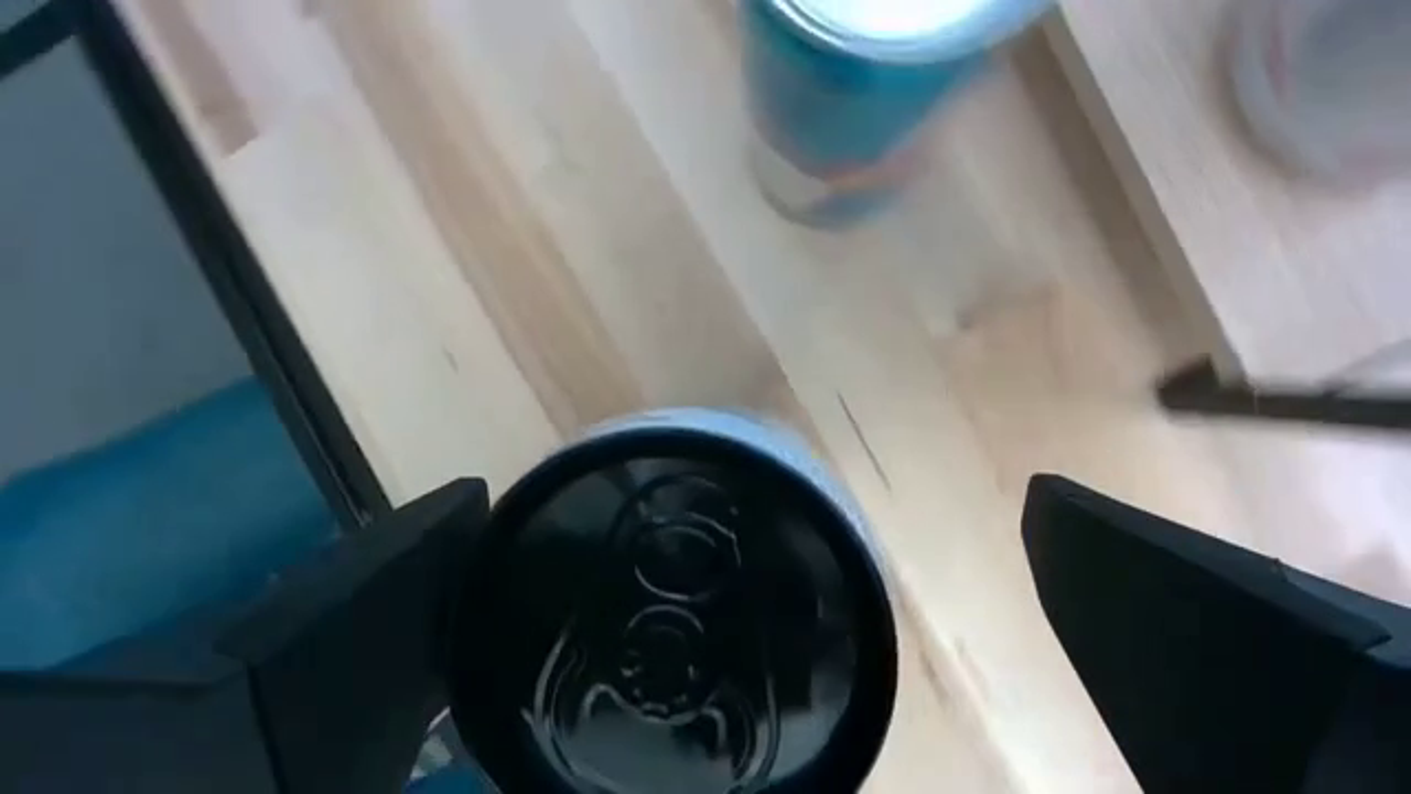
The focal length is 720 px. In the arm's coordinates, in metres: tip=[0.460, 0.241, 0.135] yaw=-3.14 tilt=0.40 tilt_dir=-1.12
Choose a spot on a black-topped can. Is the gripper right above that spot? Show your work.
Black-topped can: pixel (673, 664)
Spot straight below the gripper: (771, 520)
Gap right in the picture: about -0.010 m
Gap up in the picture: about -0.015 m
Picture right, in the arm's axes = (cos(yaw), sin(yaw)) = (cos(-3.14), sin(-3.14)) = (-1.000, -0.002)
Picture up, in the arm's axes = (-sin(yaw), cos(yaw)) = (0.002, -1.000)
Move = gap right * picture right + gap up * picture up = -0.010 * (-1.000, -0.002) + (-0.015) * (0.002, -1.000) = (0.010, 0.015) m
New position = tip + move = (0.460, 0.241) + (0.010, 0.015) = (0.470, 0.256) m
Distance to move = sqrt(0.010^2 + 0.015^2) = 0.018 m
Lined up (within 0.02 m)? 0.018 < 0.02, so yes
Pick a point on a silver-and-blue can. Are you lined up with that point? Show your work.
Silver-and-blue can: pixel (854, 62)
Spot straight below the gripper: (771, 520)
Gap right in the picture: about 0.012 m
Gap up in the picture: about 0.068 m
Picture right, in the arm's axes = (cos(yaw), sin(yaw)) = (cos(-3.14), sin(-3.14)) = (-1.000, -0.002)
Picture up, in the arm's axes = (-sin(yaw), cos(yaw)) = (0.002, -1.000)
Move = gap right * picture right + gap up * picture up = 0.012 * (-1.000, -0.002) + 0.068 * (0.002, -1.000) = (-0.012, -0.068) m
New position = tip + move = (0.460, 0.241) + (-0.012, -0.068) = (0.448, 0.173) m
Distance to move = sqrt((-0.012)^2 + (-0.068)^2) = 0.069 m
Lined up (within 0.02 m)? 0.069 >= 0.02, so no
